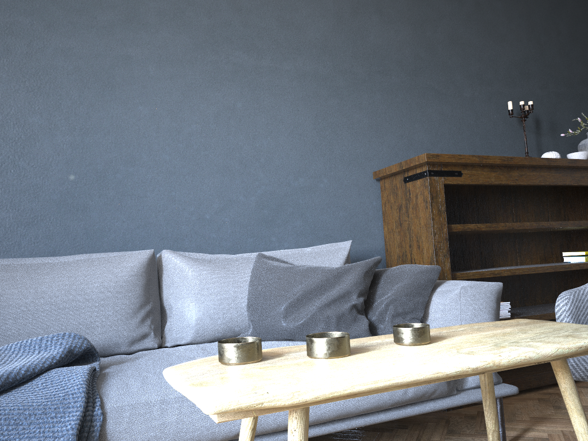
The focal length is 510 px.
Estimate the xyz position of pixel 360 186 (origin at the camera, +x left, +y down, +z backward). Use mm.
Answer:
(-357, -226, -2715)

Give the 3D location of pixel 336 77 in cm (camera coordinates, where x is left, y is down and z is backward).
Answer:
(-23, -81, -272)

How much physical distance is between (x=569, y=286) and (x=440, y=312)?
1799 millimetres

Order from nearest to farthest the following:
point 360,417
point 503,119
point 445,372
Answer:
point 445,372 → point 360,417 → point 503,119

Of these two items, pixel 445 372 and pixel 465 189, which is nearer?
pixel 445 372

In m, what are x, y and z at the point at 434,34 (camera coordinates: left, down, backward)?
(-0.83, -1.15, -3.01)

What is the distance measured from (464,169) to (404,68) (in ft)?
2.59

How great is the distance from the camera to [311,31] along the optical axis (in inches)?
106

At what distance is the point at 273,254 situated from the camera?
7.17ft

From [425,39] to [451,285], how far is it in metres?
1.71

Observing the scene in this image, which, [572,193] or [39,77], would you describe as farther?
[572,193]

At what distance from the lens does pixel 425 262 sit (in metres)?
2.40

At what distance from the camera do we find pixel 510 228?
8.48 feet

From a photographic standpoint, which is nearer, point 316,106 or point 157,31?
point 157,31

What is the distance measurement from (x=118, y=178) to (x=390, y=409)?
1.47 metres

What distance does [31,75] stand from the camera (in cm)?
213

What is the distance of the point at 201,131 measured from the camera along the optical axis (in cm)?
240

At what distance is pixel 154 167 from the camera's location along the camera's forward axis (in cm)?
230

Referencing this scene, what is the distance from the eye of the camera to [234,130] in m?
2.46

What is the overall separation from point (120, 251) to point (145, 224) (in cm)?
16

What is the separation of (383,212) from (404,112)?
605mm

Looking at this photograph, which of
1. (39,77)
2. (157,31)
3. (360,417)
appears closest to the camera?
(360,417)

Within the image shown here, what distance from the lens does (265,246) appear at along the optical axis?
2.47m
